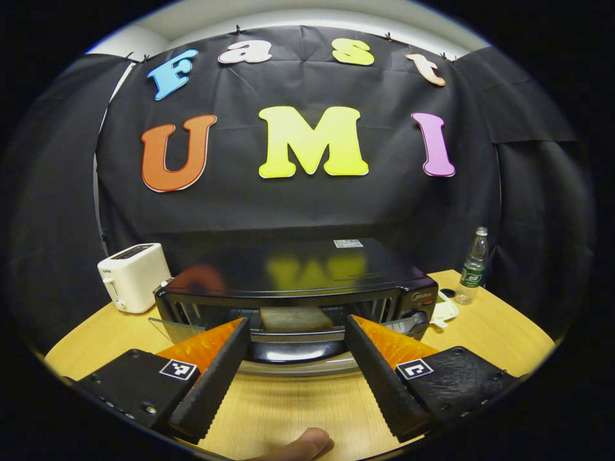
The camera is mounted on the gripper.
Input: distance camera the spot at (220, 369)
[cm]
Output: 7.3 centimeters
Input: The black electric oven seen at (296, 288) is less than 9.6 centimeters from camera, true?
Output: no
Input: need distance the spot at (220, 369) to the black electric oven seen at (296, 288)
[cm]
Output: 12.6 centimeters
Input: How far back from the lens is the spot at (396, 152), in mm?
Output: 590 millimeters
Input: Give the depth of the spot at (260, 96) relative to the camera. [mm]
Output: 531 millimeters
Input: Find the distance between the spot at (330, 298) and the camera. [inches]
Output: 7.1 inches
